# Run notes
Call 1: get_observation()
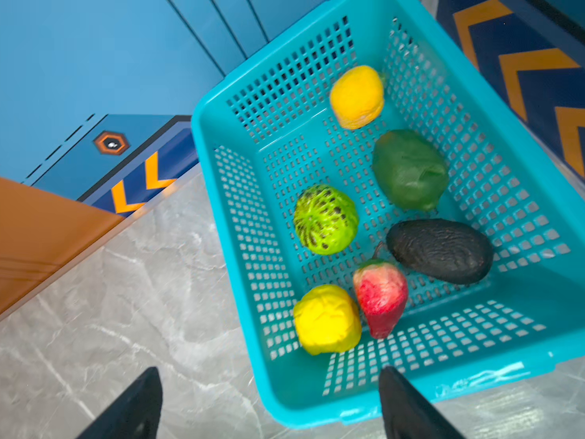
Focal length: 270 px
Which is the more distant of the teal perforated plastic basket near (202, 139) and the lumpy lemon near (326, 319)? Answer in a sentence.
That's the teal perforated plastic basket.

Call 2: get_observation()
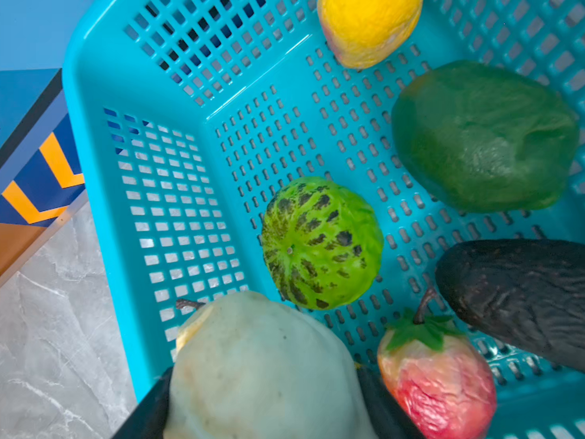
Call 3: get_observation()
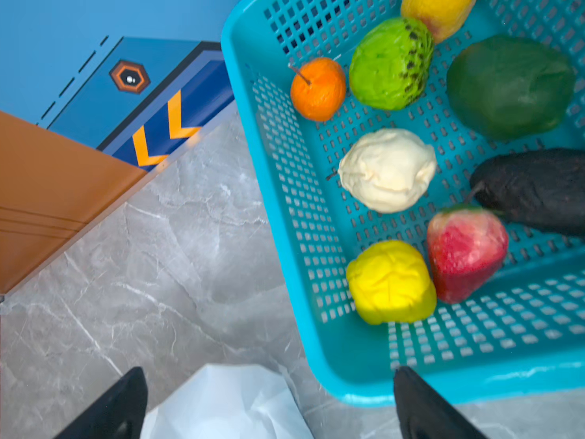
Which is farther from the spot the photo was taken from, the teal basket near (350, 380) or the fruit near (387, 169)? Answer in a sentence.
That would be the fruit.

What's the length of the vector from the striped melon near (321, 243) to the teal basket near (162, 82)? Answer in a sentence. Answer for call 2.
The distance is about 7.2 inches.

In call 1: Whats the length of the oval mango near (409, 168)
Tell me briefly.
Maybe 3.5 inches.

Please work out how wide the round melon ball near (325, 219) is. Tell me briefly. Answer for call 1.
Somewhere near 2.8 inches.

